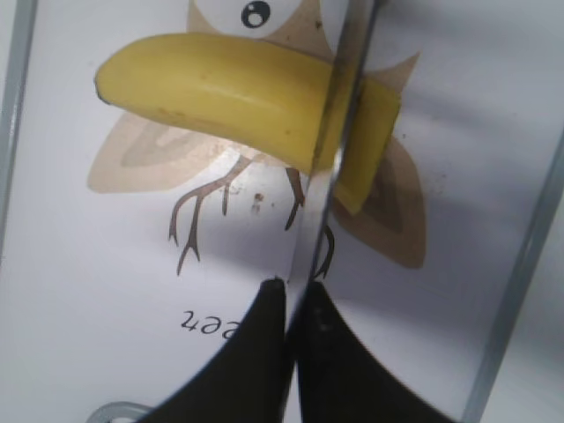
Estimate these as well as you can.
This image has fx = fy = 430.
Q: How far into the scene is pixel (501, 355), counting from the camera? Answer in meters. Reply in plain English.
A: In camera coordinates, pixel (501, 355) has a depth of 0.185 m.
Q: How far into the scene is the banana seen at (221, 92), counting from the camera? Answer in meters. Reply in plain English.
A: In camera coordinates, the banana seen at (221, 92) has a depth of 0.133 m.
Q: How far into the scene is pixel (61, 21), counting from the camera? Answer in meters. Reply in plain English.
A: In camera coordinates, pixel (61, 21) has a depth of 0.159 m.
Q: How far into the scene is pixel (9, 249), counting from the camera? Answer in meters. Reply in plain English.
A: In camera coordinates, pixel (9, 249) has a depth of 0.179 m.
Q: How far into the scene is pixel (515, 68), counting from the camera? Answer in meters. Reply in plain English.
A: In camera coordinates, pixel (515, 68) has a depth of 0.159 m.
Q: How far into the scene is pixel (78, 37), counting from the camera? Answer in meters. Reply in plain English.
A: In camera coordinates, pixel (78, 37) has a depth of 0.160 m.
